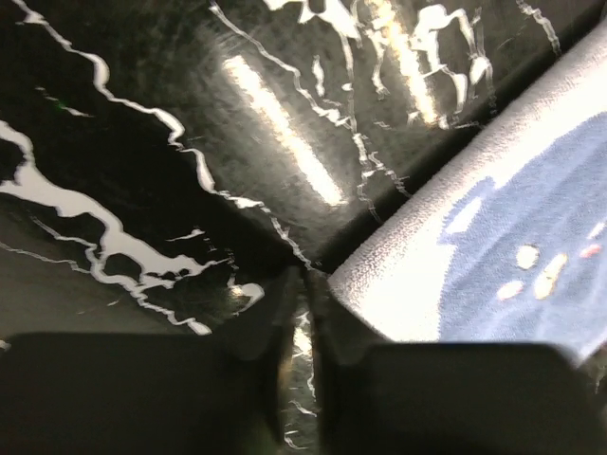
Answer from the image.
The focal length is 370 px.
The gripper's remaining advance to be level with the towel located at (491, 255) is 25 mm.
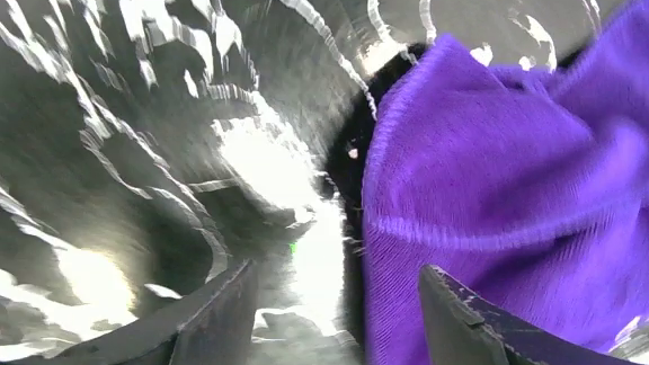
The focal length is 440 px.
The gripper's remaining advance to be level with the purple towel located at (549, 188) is 48 mm.
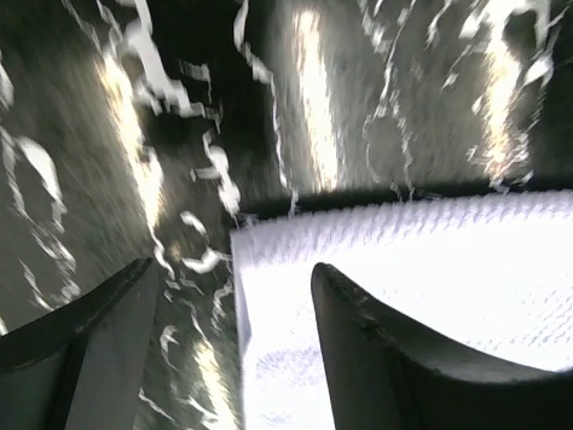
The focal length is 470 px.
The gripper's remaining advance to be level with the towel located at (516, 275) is 38 mm.
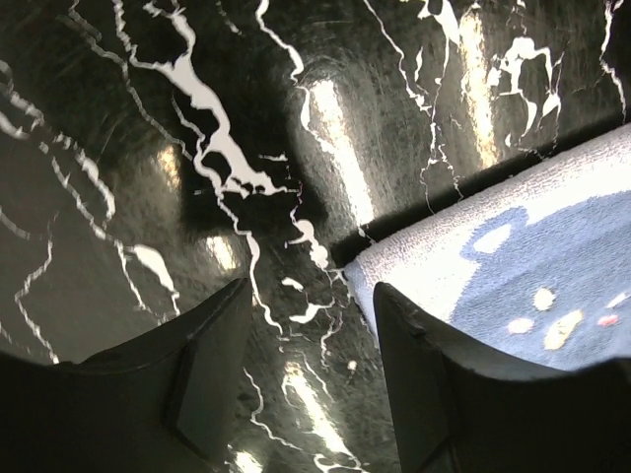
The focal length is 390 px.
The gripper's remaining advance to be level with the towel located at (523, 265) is 41 mm.
